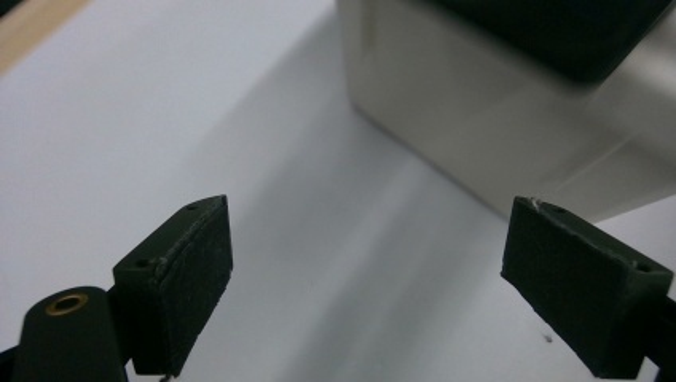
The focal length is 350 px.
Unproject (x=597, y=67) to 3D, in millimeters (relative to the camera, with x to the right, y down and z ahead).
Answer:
(75, -36, 100)

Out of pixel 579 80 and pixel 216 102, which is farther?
pixel 216 102

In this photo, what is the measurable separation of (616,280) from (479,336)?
0.133m

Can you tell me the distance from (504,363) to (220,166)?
7.92 inches

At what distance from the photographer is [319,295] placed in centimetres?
19.6

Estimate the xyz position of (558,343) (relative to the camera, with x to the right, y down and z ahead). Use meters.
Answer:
(0.115, 0.079, 0.179)

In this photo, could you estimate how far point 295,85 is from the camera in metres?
0.245

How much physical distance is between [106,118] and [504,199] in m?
0.271

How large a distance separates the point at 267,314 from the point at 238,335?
1.9 cm

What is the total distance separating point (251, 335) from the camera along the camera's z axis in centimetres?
19.2

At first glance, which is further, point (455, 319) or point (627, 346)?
point (455, 319)

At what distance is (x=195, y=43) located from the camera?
265 millimetres

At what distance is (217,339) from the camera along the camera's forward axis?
0.193 meters

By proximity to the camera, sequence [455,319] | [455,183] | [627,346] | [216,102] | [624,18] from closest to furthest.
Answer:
[627,346], [624,18], [455,319], [455,183], [216,102]

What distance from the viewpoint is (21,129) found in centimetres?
25.1

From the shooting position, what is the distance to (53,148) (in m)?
0.243

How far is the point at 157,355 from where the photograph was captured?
0.067m

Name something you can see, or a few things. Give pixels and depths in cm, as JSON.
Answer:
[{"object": "box wall", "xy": [463, 120], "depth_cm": 16.2}]
